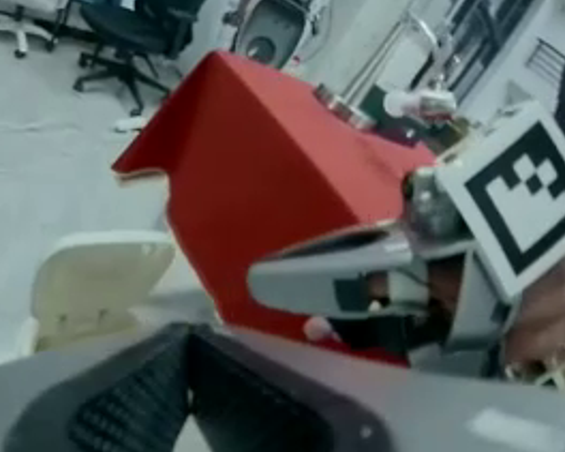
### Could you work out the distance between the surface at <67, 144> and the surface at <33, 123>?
Around 0.197 m

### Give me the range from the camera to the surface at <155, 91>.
Around 1.840 m

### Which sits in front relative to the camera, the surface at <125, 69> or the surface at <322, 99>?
The surface at <322, 99>

